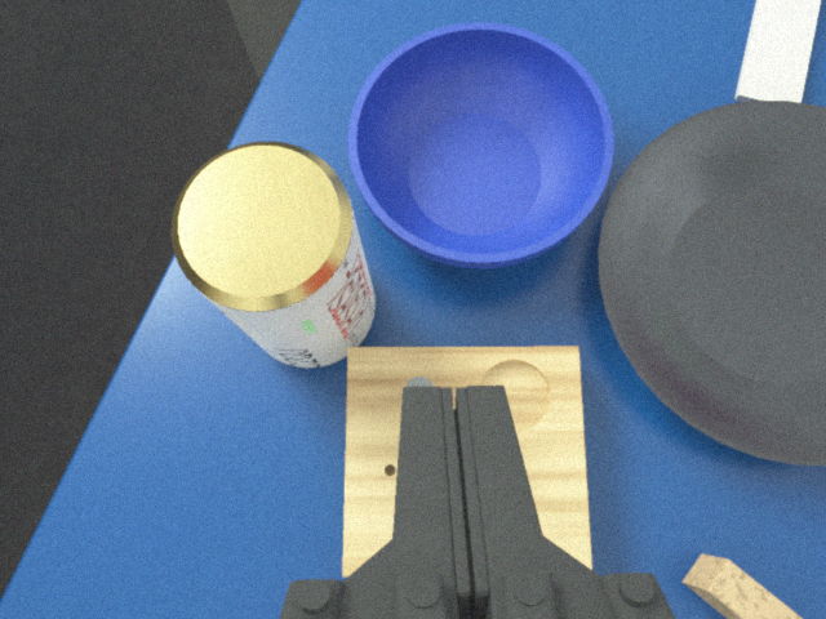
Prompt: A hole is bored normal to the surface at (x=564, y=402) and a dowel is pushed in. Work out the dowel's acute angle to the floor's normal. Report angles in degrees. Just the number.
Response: 0

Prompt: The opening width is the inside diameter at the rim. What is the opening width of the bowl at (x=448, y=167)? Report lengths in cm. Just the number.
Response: 12.0

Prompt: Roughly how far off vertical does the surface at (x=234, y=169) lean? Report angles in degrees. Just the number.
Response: 90

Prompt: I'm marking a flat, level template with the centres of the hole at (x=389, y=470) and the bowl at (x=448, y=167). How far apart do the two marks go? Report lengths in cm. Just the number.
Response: 16.3

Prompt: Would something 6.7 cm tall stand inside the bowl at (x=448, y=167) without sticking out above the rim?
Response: No.

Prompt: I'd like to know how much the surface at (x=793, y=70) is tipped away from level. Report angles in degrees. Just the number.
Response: 0

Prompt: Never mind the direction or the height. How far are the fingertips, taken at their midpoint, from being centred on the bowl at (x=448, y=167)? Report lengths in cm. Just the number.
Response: 15.4

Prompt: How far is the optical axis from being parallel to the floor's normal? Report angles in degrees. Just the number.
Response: 15

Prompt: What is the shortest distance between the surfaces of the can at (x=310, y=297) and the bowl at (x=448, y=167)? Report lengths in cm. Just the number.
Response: 1.6

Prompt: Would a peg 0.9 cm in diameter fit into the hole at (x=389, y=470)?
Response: No.

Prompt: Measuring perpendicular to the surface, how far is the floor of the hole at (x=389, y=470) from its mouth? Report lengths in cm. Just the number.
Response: 0.8

